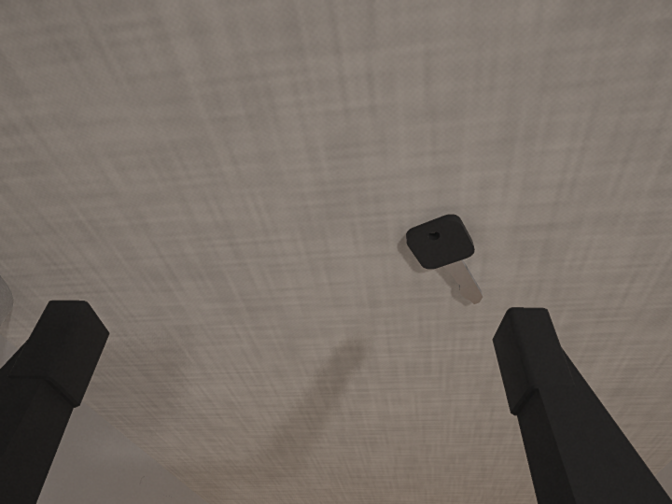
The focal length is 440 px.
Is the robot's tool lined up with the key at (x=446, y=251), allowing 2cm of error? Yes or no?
No.
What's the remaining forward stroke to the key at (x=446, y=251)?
4.5cm.
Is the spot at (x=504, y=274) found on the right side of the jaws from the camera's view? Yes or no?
Yes.
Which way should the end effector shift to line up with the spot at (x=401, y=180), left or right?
Right.
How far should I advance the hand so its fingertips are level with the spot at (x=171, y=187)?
5.2cm.
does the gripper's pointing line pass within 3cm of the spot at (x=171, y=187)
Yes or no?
No.
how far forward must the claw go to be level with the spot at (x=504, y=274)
4.7cm.
